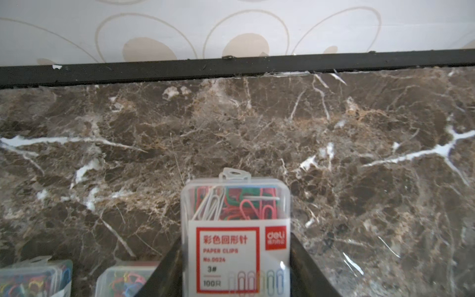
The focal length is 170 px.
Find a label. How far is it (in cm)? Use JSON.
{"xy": [238, 252], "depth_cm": 7.6}
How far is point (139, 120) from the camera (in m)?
0.165
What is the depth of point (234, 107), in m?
0.175
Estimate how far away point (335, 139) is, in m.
0.179
